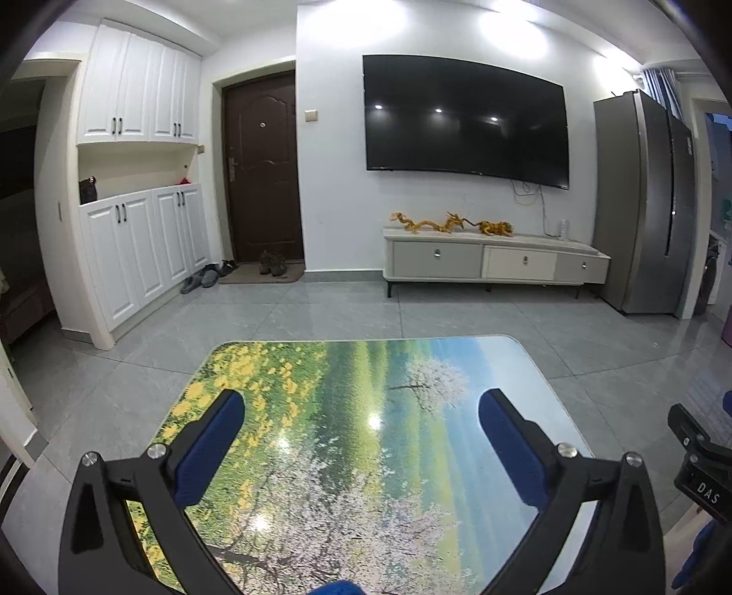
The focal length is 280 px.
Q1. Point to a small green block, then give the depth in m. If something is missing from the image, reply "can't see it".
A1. can't see it

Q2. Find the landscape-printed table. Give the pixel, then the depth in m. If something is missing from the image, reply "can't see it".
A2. (348,412), 0.4m

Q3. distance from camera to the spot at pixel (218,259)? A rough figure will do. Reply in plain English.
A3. The image puts the spot at pixel (218,259) at a depth of 2.5m.

